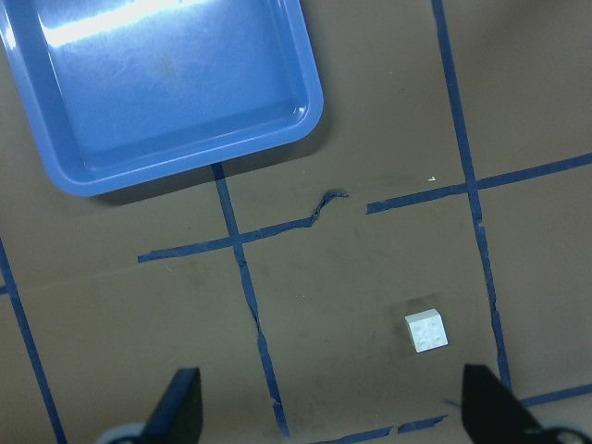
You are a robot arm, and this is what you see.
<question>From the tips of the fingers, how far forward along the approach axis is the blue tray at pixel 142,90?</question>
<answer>27cm</answer>
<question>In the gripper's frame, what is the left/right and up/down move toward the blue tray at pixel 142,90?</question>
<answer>Left by 16cm, up by 16cm</answer>
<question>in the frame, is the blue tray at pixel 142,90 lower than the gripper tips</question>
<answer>No</answer>
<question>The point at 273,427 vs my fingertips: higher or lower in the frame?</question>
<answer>Lower</answer>
